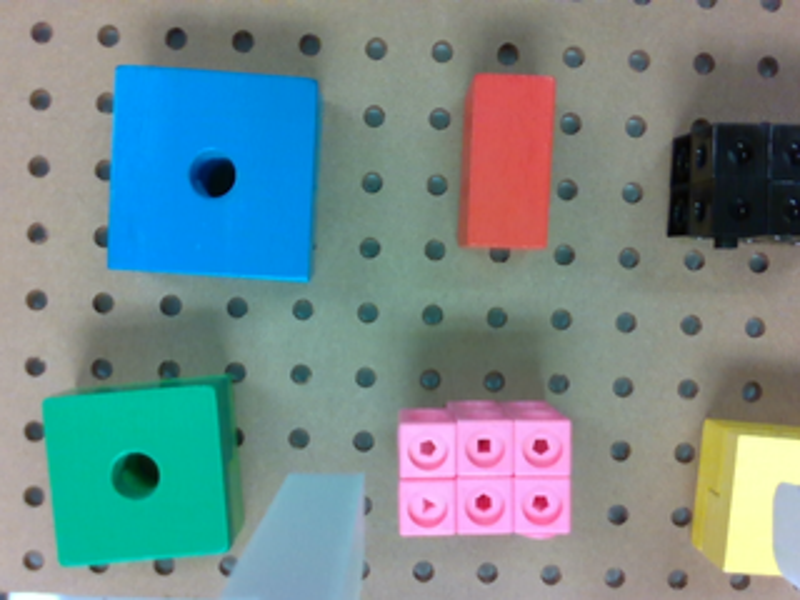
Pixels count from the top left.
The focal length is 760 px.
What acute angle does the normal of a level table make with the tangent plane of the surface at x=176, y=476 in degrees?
89
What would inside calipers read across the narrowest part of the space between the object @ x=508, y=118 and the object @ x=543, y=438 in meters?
0.057
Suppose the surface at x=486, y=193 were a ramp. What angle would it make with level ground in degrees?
1
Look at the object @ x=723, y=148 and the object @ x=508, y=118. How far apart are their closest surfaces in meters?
0.051
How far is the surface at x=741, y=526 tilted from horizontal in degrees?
3
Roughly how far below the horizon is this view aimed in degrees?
88
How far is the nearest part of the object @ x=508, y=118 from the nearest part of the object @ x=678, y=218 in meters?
0.054
